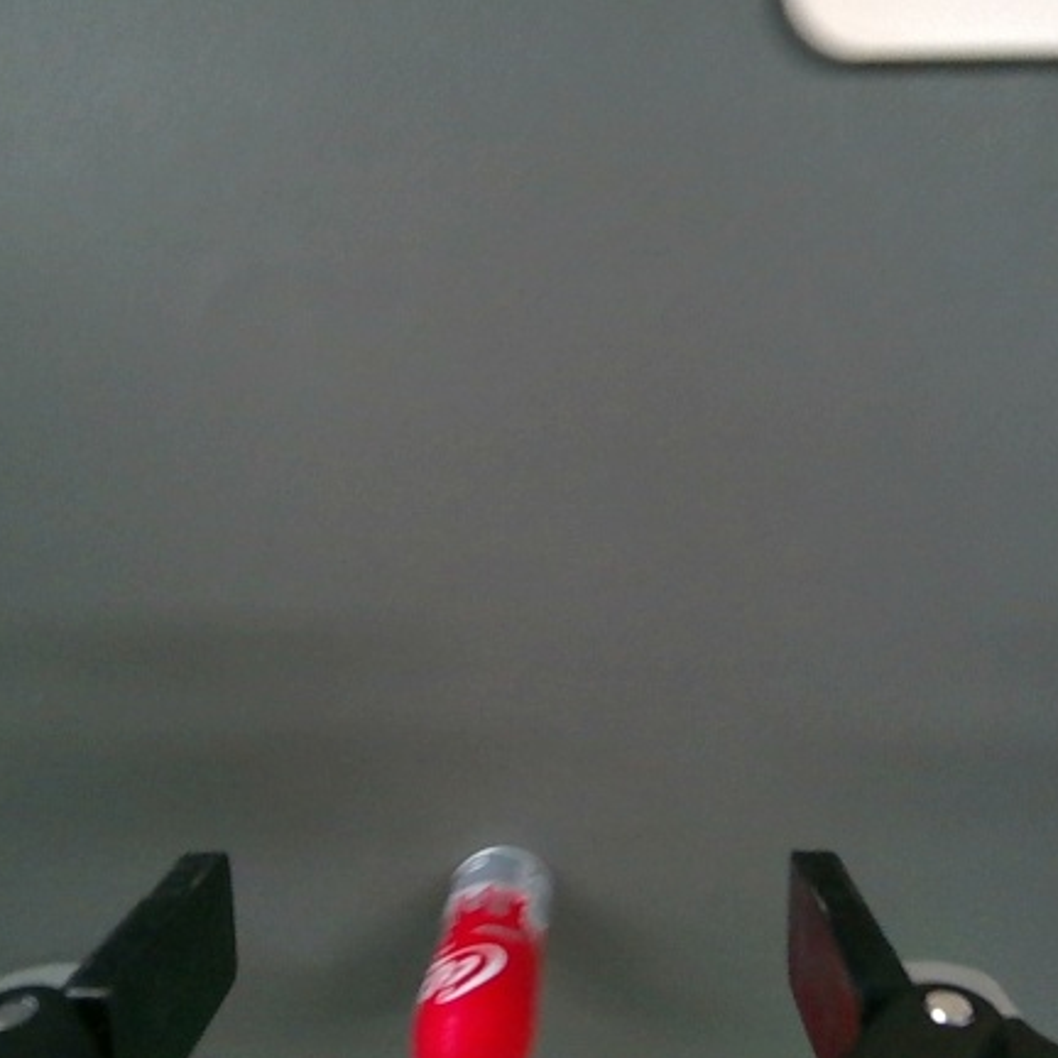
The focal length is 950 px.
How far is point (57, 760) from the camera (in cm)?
49.3
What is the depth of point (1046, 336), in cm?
42.2
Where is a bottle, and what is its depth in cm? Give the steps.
Pixel: (476, 1020)
Edges: (423, 984), (535, 997)
Apparent size = sqrt((535 - 423)**2 + (997 - 984)**2) = 113 px
Actual size ~ 4.9 cm
Depth = focal length * actual size / apparent size = 950 * 4.9 / 113 = 41.2 cm
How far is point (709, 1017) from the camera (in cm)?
52.0
